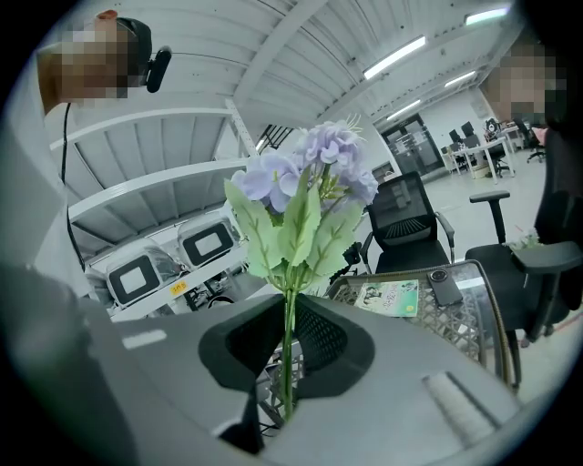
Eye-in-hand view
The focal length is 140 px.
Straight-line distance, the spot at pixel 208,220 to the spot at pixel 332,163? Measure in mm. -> Approximately 743 millimetres.
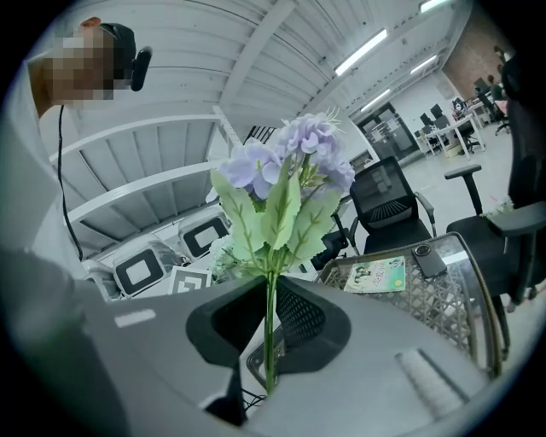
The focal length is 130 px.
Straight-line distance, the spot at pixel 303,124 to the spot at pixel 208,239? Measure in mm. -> Approximately 735 millimetres.
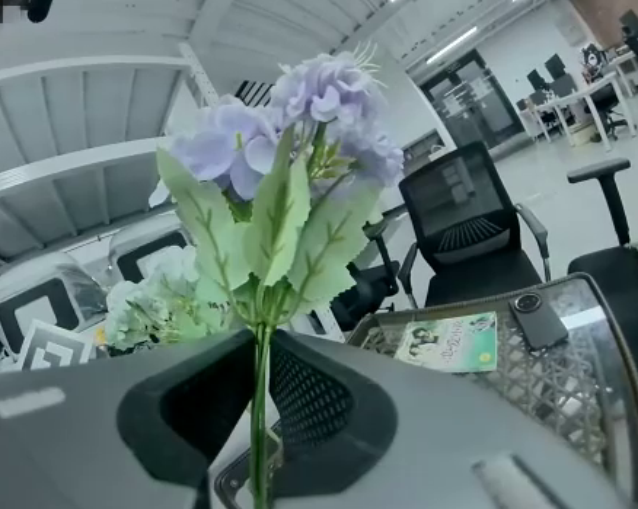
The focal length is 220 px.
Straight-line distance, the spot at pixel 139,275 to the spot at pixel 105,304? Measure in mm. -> Approximately 137 millimetres.
